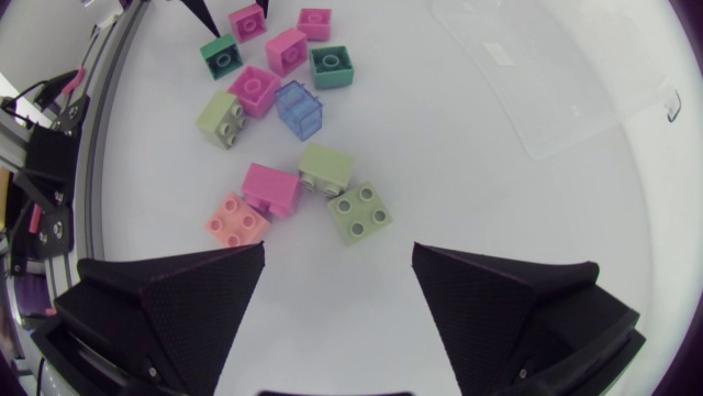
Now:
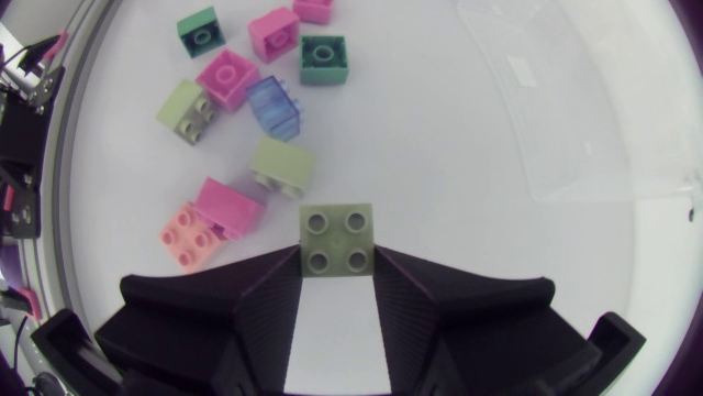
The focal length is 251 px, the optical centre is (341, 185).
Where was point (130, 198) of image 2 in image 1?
[169, 203]
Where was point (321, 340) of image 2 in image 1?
[367, 307]
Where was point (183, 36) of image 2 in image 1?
[208, 59]
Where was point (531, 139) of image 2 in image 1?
[518, 108]
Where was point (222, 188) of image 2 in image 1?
[269, 171]
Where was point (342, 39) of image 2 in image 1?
[343, 48]
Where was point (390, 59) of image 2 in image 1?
[385, 61]
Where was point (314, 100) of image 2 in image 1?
[329, 100]
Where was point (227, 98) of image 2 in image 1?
[258, 103]
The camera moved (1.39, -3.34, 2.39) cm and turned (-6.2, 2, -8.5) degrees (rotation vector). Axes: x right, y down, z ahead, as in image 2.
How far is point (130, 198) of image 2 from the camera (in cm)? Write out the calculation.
In image 1: (169, 203)
Lens distortion: too large to triangulate
Depth ≈ 13.4 cm
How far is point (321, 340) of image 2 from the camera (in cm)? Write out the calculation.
In image 1: (367, 307)
Lens distortion: too large to triangulate
Depth ≈ 13.9 cm
